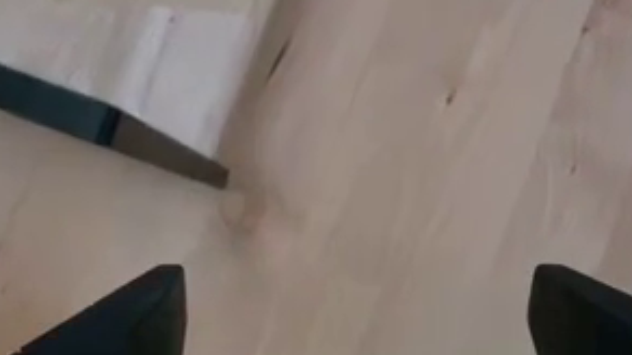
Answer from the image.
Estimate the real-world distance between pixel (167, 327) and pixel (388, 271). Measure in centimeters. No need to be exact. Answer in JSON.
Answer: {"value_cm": 26}
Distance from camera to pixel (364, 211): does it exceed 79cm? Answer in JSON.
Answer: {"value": false}
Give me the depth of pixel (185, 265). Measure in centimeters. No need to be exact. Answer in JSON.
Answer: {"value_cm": 35}
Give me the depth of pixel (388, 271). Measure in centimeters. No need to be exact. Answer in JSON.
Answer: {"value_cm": 35}
